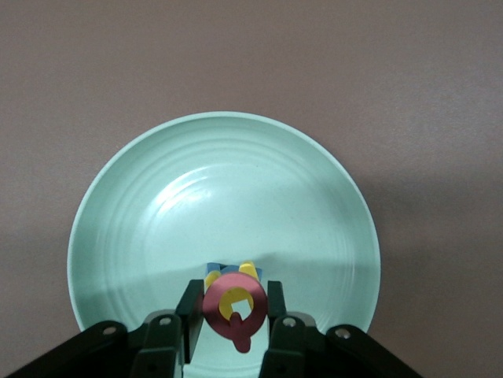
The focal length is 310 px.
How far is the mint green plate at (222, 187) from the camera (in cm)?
19.6
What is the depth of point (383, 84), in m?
0.22
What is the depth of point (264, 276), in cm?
21.7
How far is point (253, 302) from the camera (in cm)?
14.3
